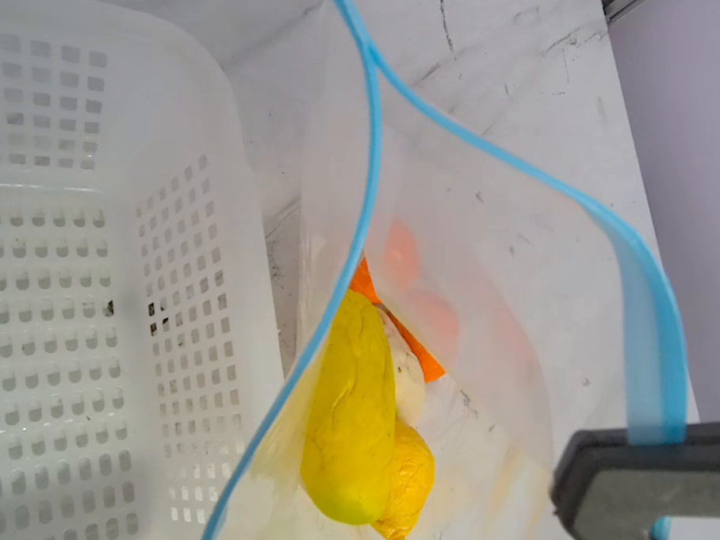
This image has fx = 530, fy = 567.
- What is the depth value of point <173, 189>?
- Approximately 282 mm
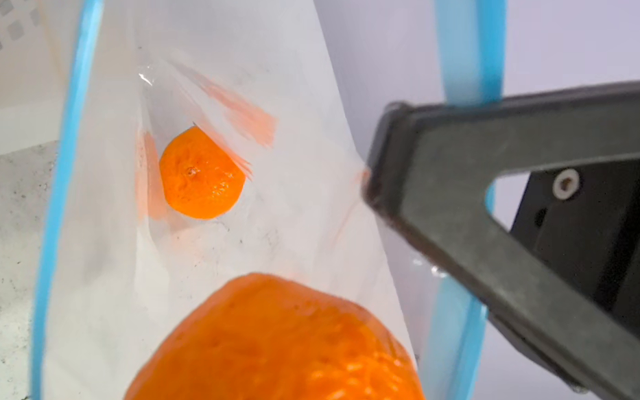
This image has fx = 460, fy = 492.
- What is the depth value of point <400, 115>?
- Approximately 75 mm
